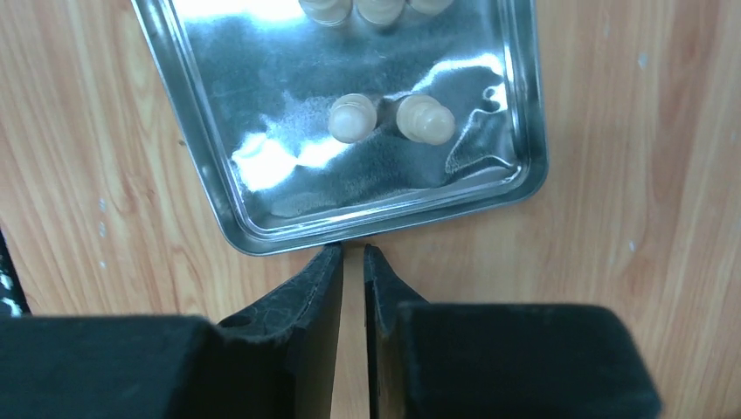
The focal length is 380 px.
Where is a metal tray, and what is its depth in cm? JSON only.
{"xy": [258, 67], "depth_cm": 13.0}
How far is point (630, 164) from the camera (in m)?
0.14
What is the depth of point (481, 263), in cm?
15.1
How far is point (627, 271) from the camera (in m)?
0.15
